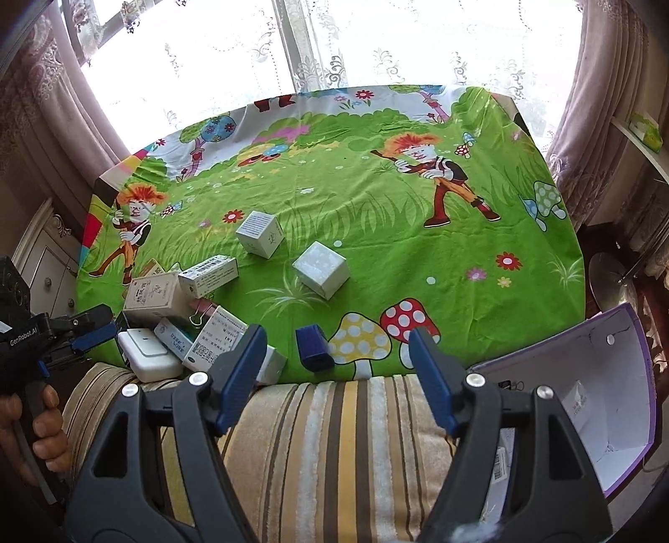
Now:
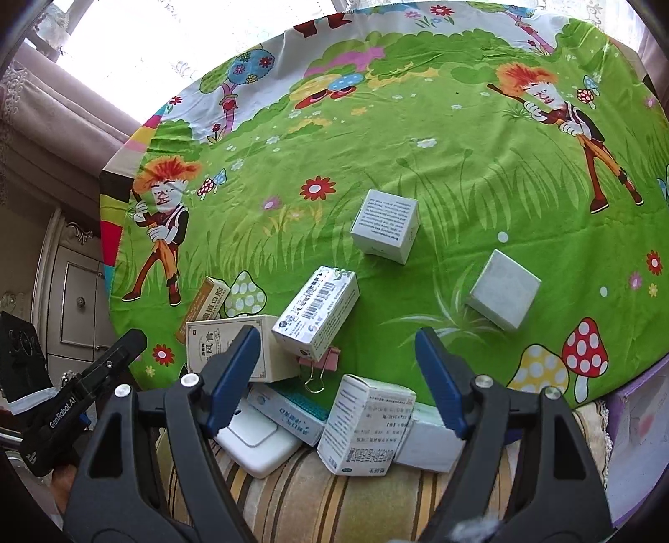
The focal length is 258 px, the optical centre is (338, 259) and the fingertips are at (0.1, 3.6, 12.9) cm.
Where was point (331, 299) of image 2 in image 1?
[215, 266]
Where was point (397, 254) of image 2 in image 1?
[261, 248]
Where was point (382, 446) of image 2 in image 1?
[219, 353]
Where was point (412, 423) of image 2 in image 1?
[238, 335]
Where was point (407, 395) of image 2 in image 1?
[243, 325]
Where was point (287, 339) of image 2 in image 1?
[183, 279]
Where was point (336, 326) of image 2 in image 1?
[216, 283]
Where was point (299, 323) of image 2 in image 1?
[193, 273]
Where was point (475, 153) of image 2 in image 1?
[337, 195]
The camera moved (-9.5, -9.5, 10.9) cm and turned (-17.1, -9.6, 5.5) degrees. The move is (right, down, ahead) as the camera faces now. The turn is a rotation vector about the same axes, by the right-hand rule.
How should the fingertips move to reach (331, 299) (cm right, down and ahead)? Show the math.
Same point in image 1: (215, 266)
Lens distortion: small
Without the rotation = (215, 266) rotated by (17.1, 9.6, -5.5) degrees = (259, 199)
Shift in y = 199 − 299 = -100 px
Pixels from centre = 199 − 259 = -60 px
Depth = (focal length × move down − pixels from centre × move ahead) / shift = (258 × (-9.5) − (-60) × 10.9) / (-100) = (-2451 − (-654)) / (-100) = -1797 / (-100) = 18.0 cm
Right of the camera = (x − centre x) × depth / focal length = (331 − 338) × 18.0 / 258 = -0.5 cm
Down from the camera = (y − centre y) × depth / focal length = (299 − 259) × 18.0 / 258 = 2.8 cm
From the fingertips = (right, down, depth) − fingertips = (-0.5, 2.8, 18.0) − (0.1, 3.6, 12.9) = (-0.6, -0.8, 5.1) cm
Would the fingertips close on that exact spot? no
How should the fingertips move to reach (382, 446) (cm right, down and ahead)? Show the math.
Same point in image 1: (219, 353)
Lens distortion: too large to triangulate
Estimated depth ≈ 13.3 cm
Right of the camera ≈ 2.9 cm
Down from the camera ≈ 12.1 cm
From the fingertips = (right, down, depth) − fingertips = (2.9, 12.1, 13.3) − (0.1, 3.6, 12.9) = (2.8, 8.5, 0.4) cm
Would the fingertips close on that exact spot? no
